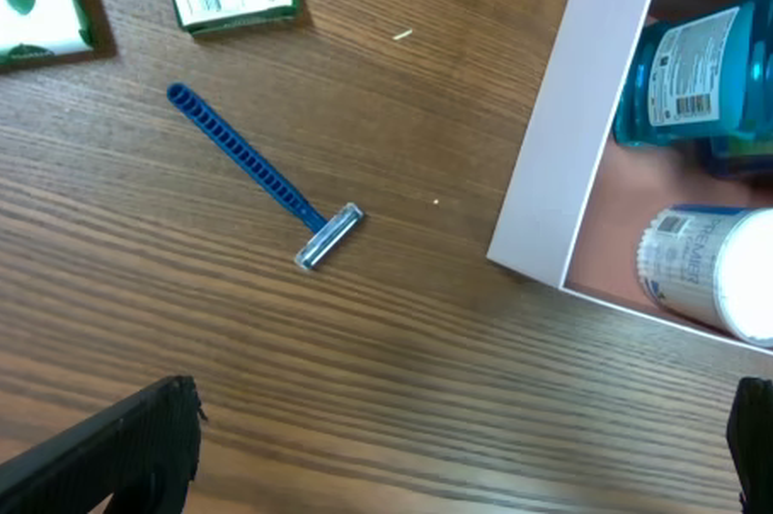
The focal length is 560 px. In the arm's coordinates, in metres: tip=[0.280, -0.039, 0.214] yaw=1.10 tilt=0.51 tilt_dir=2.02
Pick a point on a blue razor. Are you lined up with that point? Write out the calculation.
Blue razor: pixel (327, 230)
Going straight down, the gripper lands at: (335, 248)
Gap right in the image: about -0.004 m
Gap up in the image: about 0.010 m
Image right, in the arm's axes = (cos(yaw), sin(yaw)) = (cos(1.10), sin(1.10)) = (0.454, 0.891)
Image up, in the arm's axes = (-sin(yaw), cos(yaw)) = (-0.891, 0.454)
Move = gap right * image right + gap up * image up = -0.004 * (0.454, 0.891) + 0.010 * (-0.891, 0.454) = (-0.011, 0.001) m
Target = tip + move = (0.280, -0.039) + (-0.011, 0.001) = (0.269, -0.038) m
Distance to move = sqrt((-0.011)^2 + 0.001^2) = 0.011 m
Lined up (within 0.02 m)? 0.011 < 0.02, so yes
